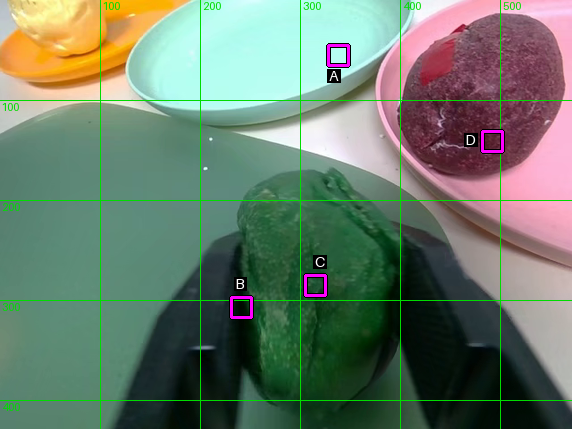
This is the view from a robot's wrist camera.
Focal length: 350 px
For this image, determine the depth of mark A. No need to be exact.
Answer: 225 millimeters
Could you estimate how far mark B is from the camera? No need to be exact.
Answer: 74 millimeters
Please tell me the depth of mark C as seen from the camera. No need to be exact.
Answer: 66 millimeters
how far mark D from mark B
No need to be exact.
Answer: 109 millimeters
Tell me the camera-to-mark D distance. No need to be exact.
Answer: 127 millimeters
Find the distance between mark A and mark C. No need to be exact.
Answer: 197 millimeters
